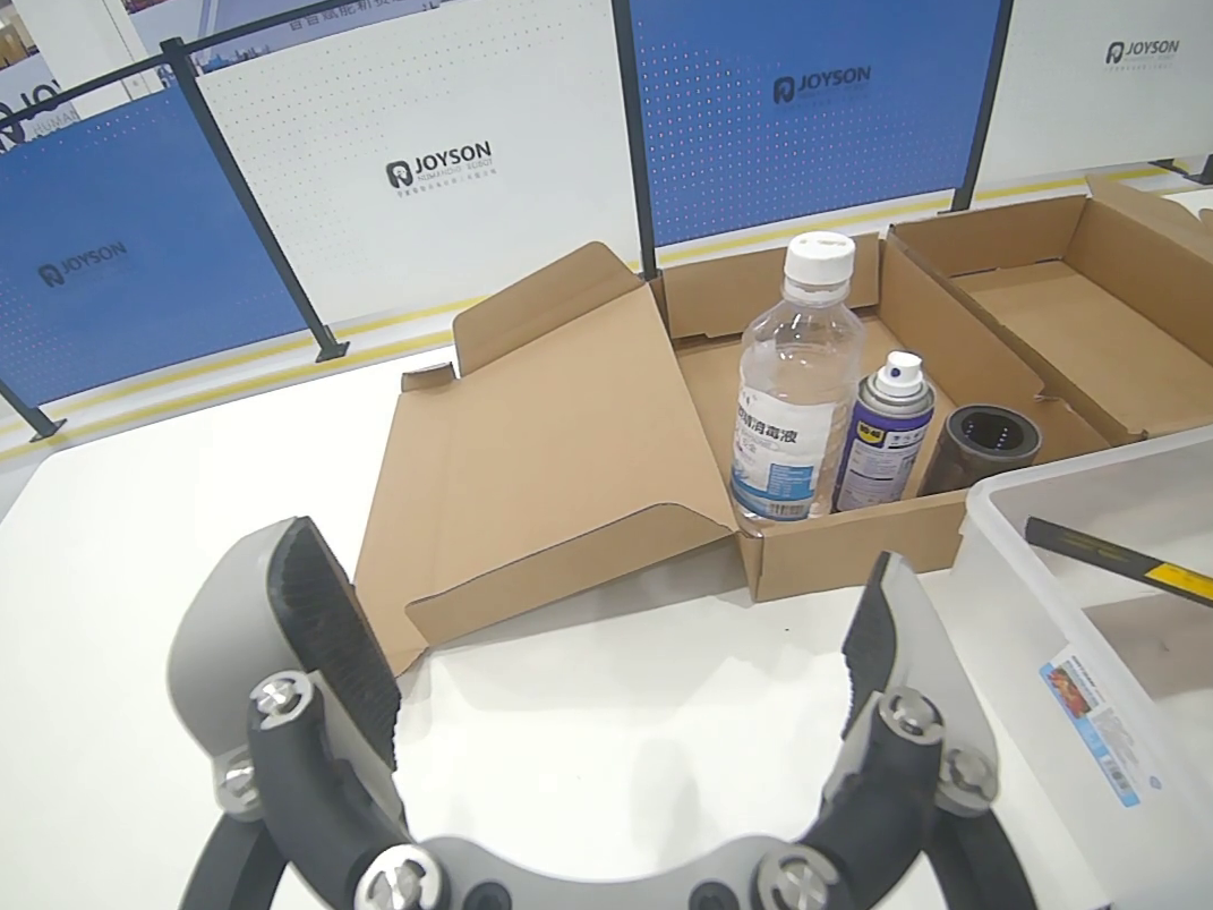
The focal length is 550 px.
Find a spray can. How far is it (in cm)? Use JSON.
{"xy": [896, 400], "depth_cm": 29.4}
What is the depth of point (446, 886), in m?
0.060
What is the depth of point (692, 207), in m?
2.265
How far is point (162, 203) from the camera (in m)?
1.942
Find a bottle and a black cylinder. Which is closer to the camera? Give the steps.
Bottle: at (805, 346), depth: about 26.7 cm
Black cylinder: at (981, 441), depth: about 31.7 cm
Depths: 26.7 < 31.7
Closer: bottle
